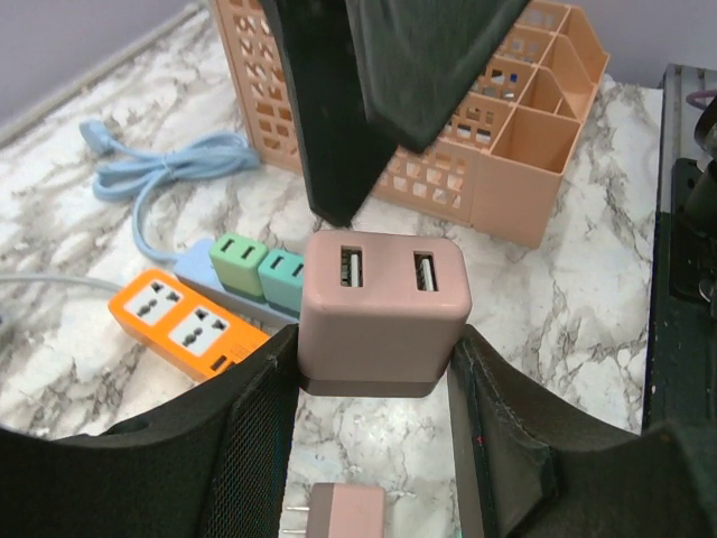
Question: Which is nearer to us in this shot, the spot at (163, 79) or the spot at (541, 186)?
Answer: The spot at (541, 186)

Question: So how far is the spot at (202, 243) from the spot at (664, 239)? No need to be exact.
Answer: ~43 cm

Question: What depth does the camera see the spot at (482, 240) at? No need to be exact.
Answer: ~45 cm

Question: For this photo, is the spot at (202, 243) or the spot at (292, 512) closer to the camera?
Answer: The spot at (292, 512)

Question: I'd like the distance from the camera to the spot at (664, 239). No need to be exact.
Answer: ~44 cm

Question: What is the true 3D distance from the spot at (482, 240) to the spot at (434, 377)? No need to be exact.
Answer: ~34 cm

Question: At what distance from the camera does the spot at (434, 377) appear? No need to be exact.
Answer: ~13 cm

